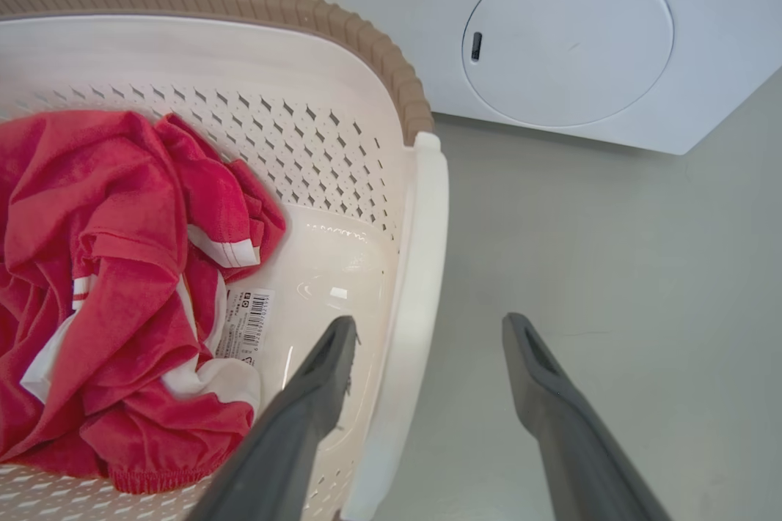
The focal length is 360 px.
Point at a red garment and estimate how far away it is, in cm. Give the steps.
Pixel: (91, 187)
Edge pixels: (118, 113), (118, 488)
Size in pixels = 488 − 113 = 375 px
Actual size ≈ 18.6 cm
Distance from the camera = focal length × actual size / size in pixels = 360 × 18.6 / 375 = 17.9 cm
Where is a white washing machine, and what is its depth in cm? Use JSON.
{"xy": [626, 72], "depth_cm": 19.9}
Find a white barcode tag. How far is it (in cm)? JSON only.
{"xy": [248, 301], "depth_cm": 23.2}
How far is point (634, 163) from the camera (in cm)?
26.1
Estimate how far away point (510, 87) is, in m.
0.23
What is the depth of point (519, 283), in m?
0.24
